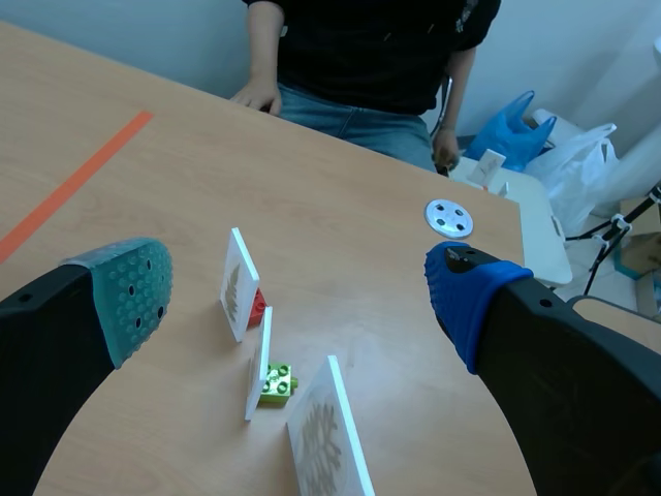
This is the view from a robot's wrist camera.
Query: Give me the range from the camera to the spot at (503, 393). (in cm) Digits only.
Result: 9.6
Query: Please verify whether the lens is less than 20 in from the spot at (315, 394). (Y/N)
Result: Y
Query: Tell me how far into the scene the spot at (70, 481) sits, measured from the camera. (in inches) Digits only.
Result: 12.2
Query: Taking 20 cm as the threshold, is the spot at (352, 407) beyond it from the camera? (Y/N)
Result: Y
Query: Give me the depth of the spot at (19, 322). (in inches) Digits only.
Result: 2.9
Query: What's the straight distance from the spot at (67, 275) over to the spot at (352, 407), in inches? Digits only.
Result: 14.1
